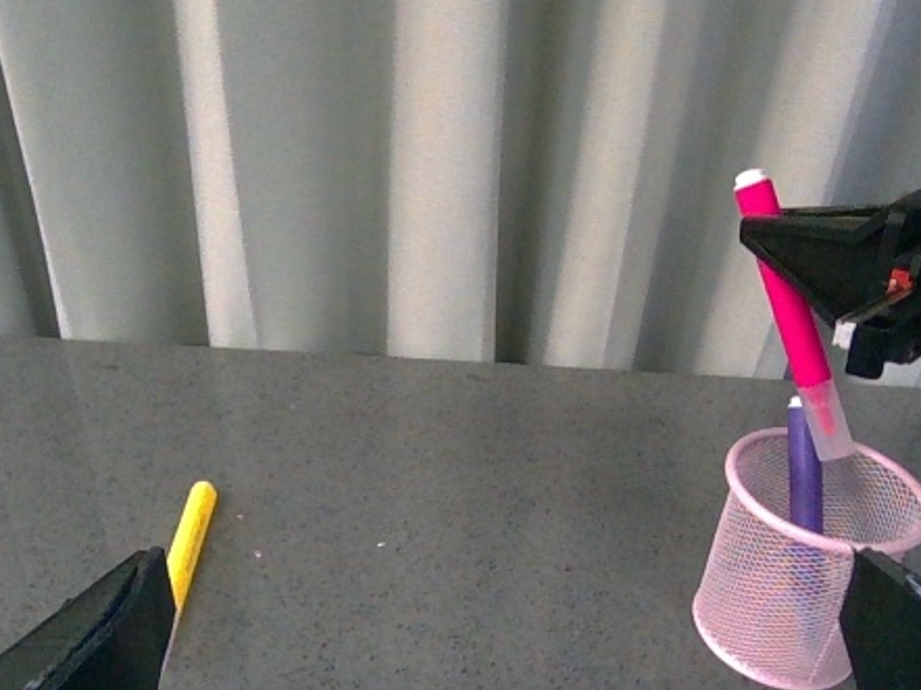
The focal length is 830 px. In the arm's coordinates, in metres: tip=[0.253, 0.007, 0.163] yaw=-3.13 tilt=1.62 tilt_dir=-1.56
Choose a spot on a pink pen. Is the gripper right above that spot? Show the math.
Pink pen: pixel (753, 192)
Going straight down, the gripper lands: below the image
Error right in the image ~ 0.117 m
Error up in the image ~ 0.238 m
Image right, in the arm's axes = (cos(yaw), sin(yaw)) = (cos(-3.13), sin(-3.13)) = (-1.000, -0.012)
Image up, in the arm's axes = (-sin(yaw), cos(yaw)) = (0.012, -1.000)
Move = error right * image right + error up * image up = 0.117 * (-1.000, -0.012) + 0.238 * (0.012, -1.000) = (-0.114, -0.239) m
Target = tip + move = (0.253, 0.007) + (-0.114, -0.239) = (0.139, -0.232) m
Distance to move = sqrt((-0.114)**2 + (-0.239)**2) = 0.265 m
Lined up (within 0.02 m)? 0.265 >= 0.02, so no
